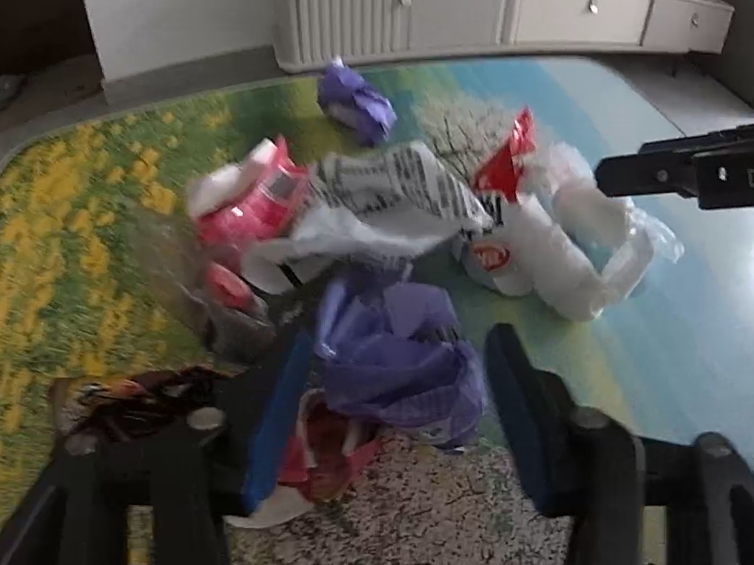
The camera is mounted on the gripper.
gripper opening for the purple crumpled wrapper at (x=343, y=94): 3.0 centimetres
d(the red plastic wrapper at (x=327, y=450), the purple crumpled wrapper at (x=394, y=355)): 3.8 centimetres
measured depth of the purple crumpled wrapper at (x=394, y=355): 12.4 centimetres
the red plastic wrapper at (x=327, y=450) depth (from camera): 12.1 centimetres
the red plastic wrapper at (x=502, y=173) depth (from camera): 21.6 centimetres
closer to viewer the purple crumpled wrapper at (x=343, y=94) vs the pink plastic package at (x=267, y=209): the pink plastic package
